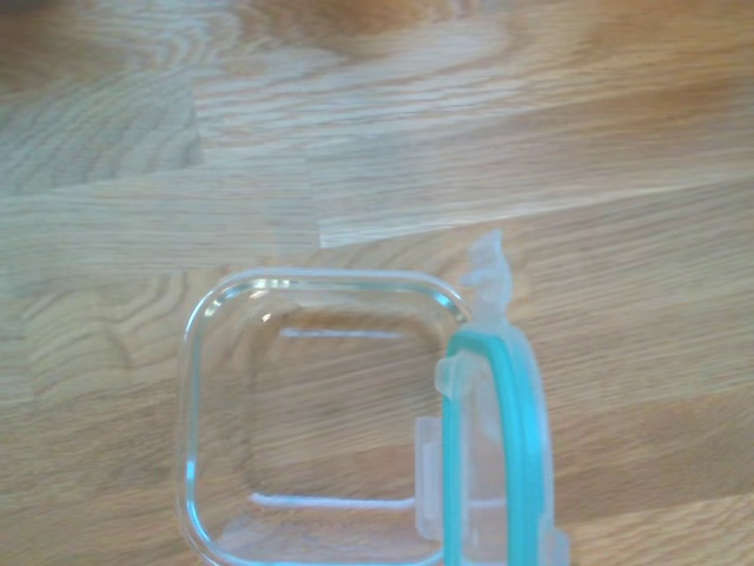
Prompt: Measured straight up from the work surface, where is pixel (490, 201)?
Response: roughly 0.000 m

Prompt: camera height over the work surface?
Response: roughly 0.352 m

